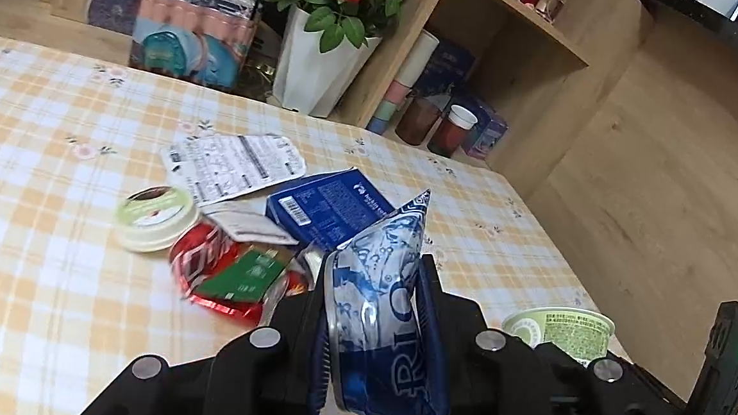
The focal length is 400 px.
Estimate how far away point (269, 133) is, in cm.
58.1
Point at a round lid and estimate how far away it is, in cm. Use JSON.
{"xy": [152, 218], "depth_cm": 30.3}
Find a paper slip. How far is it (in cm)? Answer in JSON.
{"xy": [216, 166], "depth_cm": 44.2}
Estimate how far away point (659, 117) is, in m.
0.711
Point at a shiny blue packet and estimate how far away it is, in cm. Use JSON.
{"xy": [386, 354], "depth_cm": 9.2}
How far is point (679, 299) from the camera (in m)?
0.578
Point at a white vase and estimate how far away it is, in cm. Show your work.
Location: (312, 79)
Edge pixels: (281, 54), (352, 80)
Apparent span = √((352 − 281)² + (80 − 54)²) = 76 px
Actual span ≈ 13.6 cm
Depth = focal length × actual span / apparent span = 400 × 13.6 / 76 = 71.6 cm
